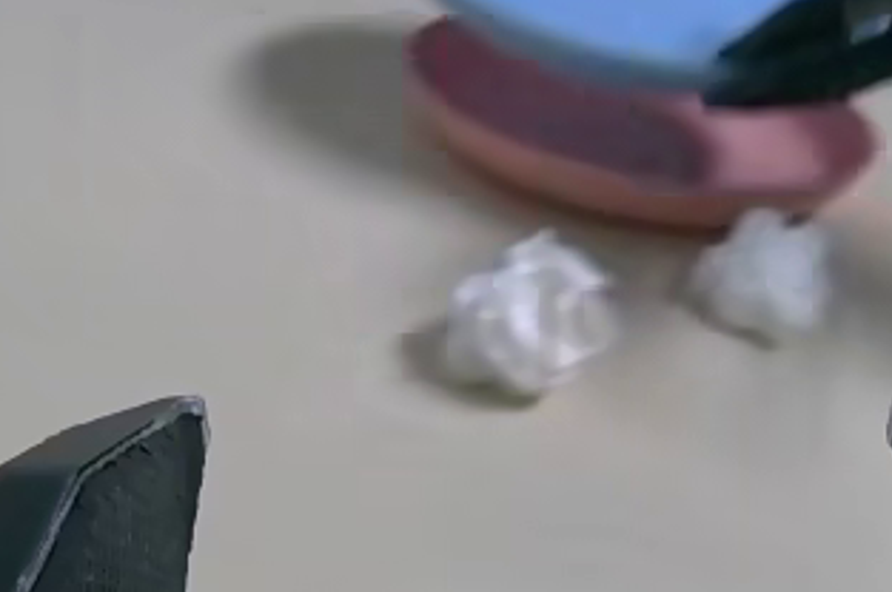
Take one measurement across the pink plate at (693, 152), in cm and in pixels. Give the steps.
Real size: about 15.6 cm
Edge pixels: (420, 95), (847, 185)
Size in the image = sqrt((847 - 420)^2 + (185 - 95)^2) = 436 px
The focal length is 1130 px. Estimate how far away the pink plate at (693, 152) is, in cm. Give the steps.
Depth = focal length * real size / size in the image = 1130 * 15.6 / 436 = 40.4 cm
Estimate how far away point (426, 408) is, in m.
0.286
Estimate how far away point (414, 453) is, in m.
0.270
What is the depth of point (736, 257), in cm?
34.4
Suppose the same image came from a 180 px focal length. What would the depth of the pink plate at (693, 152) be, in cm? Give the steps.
Depth = focal length * real size / size in the image = 180 * 15.6 / 436 = 6.4 cm
